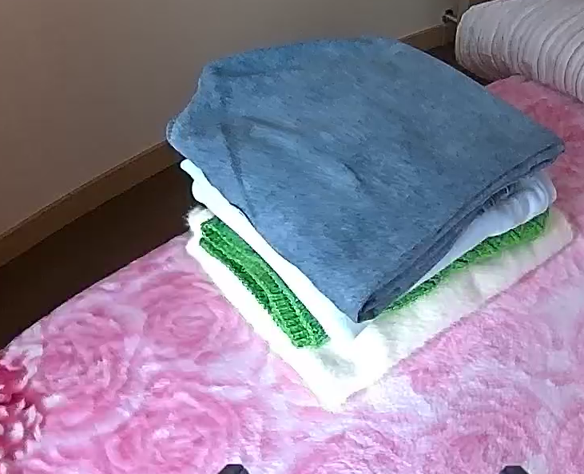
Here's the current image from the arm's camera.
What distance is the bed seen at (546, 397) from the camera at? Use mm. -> The depth at the bed seen at (546, 397) is 483 mm.
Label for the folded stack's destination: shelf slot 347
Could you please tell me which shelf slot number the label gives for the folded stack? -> Shelf slot 347
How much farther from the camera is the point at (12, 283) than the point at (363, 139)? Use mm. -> From the camera, the point at (12, 283) is more distant than the point at (363, 139) by 873 mm.
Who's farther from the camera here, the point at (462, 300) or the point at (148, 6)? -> Depth comparison of the point at (462, 300) and the point at (148, 6): the farther is the point at (148, 6).
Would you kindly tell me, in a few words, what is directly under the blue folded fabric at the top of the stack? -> A white folded fabric item
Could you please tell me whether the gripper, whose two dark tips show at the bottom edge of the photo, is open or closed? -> Open
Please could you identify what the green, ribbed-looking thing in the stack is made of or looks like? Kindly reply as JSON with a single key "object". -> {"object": "folded green knitted fabric item"}
